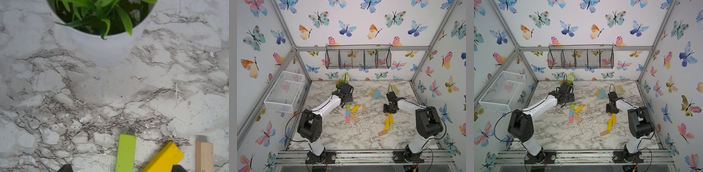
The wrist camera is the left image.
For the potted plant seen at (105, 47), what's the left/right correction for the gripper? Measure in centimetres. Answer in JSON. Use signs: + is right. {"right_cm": -1.8}
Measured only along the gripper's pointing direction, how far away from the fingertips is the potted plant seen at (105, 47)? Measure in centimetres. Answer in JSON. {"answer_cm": 9.1}
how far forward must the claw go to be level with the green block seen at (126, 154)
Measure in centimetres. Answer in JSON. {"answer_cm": 8.4}
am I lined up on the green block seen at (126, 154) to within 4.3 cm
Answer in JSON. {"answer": false}
